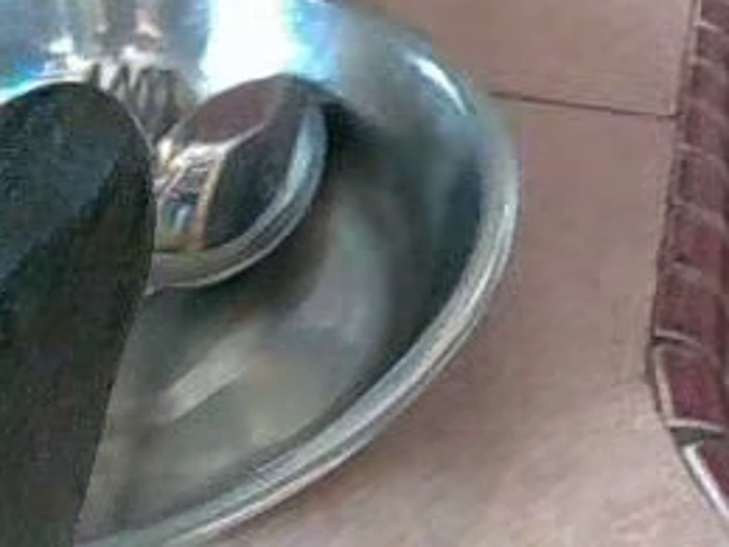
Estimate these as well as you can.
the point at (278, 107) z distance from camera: 24.7 centimeters.
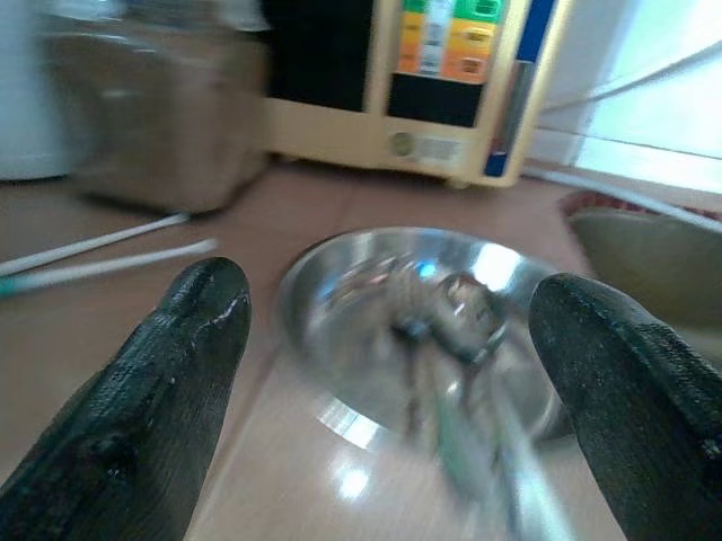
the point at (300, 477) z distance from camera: 17.3 centimeters.
